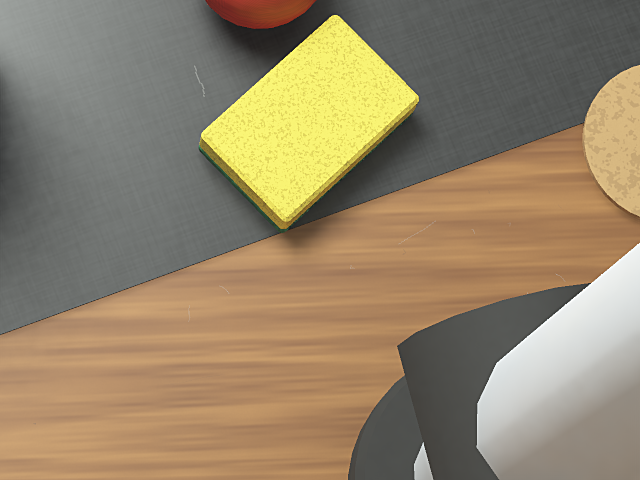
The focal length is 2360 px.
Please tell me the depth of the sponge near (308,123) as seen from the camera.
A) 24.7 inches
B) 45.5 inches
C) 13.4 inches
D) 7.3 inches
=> B
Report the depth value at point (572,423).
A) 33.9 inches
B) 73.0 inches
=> A
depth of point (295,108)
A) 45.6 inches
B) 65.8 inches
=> A
